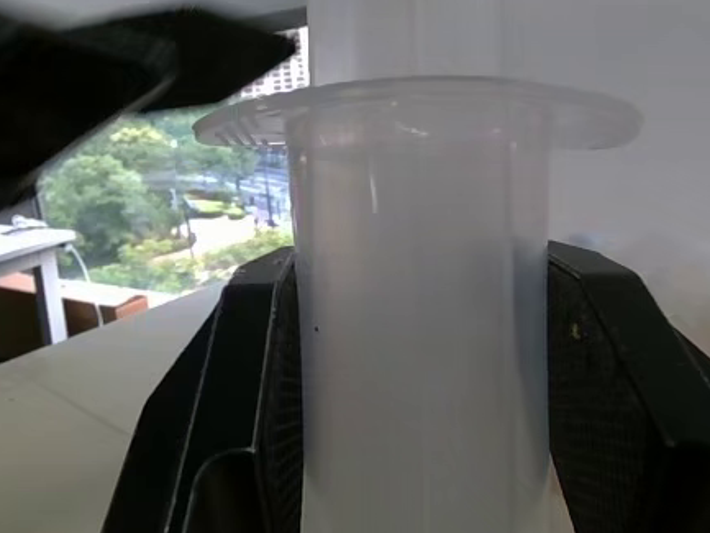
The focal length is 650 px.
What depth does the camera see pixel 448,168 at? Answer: About 81 millimeters.
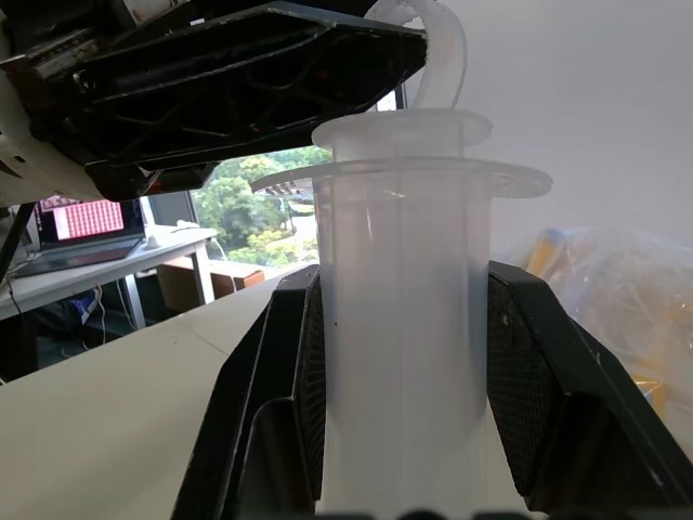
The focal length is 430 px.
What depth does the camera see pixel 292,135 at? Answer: About 96 millimeters.
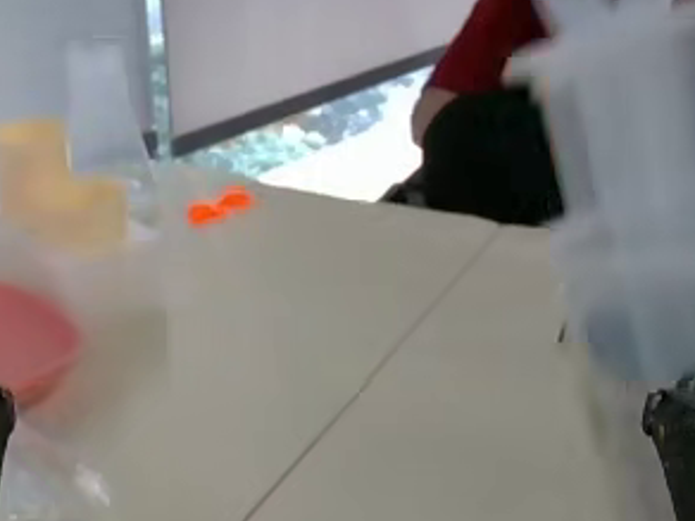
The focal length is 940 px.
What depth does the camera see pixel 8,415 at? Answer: About 97 millimeters.
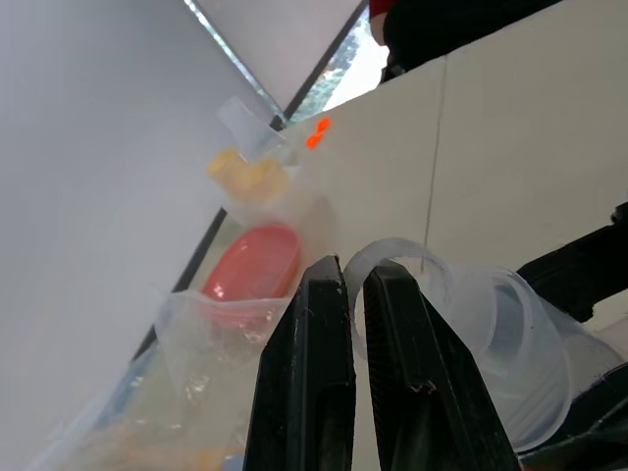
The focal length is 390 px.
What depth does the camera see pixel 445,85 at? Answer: About 540 millimeters.
